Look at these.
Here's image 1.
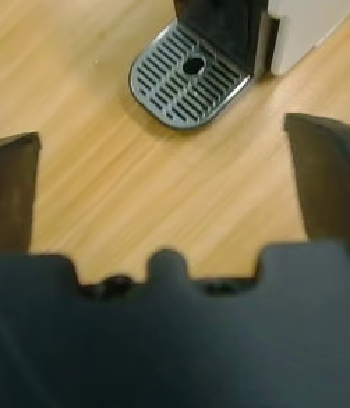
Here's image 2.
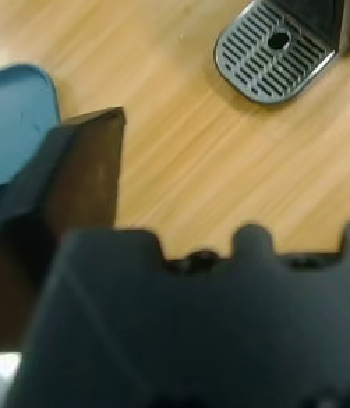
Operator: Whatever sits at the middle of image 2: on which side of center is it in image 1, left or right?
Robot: left
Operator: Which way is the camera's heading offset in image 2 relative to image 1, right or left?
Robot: left
